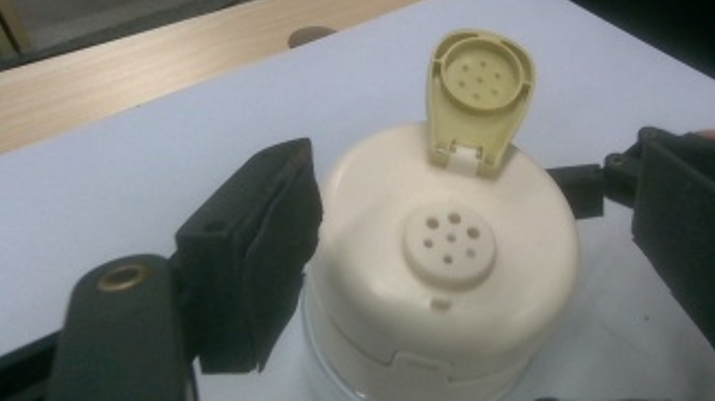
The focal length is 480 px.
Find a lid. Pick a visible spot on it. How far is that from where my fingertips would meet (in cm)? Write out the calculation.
Where the fingertips would meet: at (470, 170), depth ≈ 11.4 cm
Lid: at (481, 79), depth ≈ 14.6 cm
Forward = object depth - fingertip depth = 14.6 - 11.4 = 3.2 cm
Right of the fingertips ≈ 0.6 cm
Down from the fingertips ≈ -2.5 cm
Distance = √(forward² + right² + down²) = √(3.2² + 0.6² + (-2.5)²) = 4.1 cm
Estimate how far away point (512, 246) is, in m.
0.128
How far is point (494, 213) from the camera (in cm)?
13.5
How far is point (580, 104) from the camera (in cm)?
37.5
